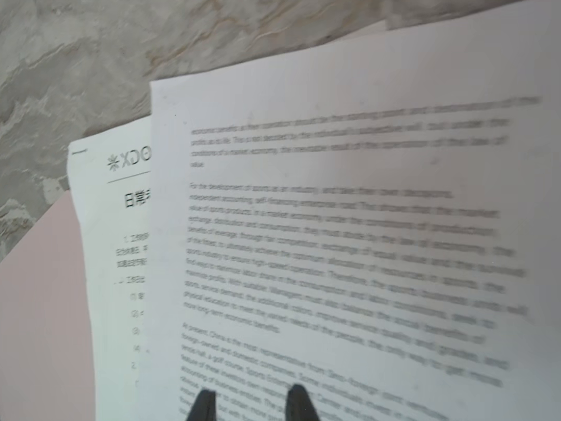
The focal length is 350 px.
1. Is the point at (283, 404) more in the foreground than the point at (425, 40)? Yes or no?
no
2. Distance of the point at (452, 335) relative to the point at (283, 404) (metres)? Reply in plain English.
The straight-line distance between the point at (283, 404) and the point at (452, 335) is 0.079 m.
3. Estimate the camera's range to the point at (452, 335). In metres, please. Reply in plain English.
The distance from the camera to the point at (452, 335) is 0.132 m.
4. So how far away from us is the point at (487, 275) in this picture (metres)? Reply in plain English.
Looking through the camera, the point at (487, 275) is about 0.127 m away.
5. how far is the point at (487, 275) from the point at (432, 326) in real life
In metres, please. Reply in plain English.
Between the point at (432, 326) and the point at (487, 275), the distance is 0.025 m.
6. Which is farther from the spot the photo was taken from, the point at (432, 326) or the point at (153, 215)? Reply in plain English.
Comparing the point at (432, 326) with the point at (153, 215), the object at greater depth is the point at (153, 215).
7. I want to know how far the point at (439, 260) is from the camera. In metres, please. Reply in plain English.
The point at (439, 260) has a depth from the camera of 0.134 m.
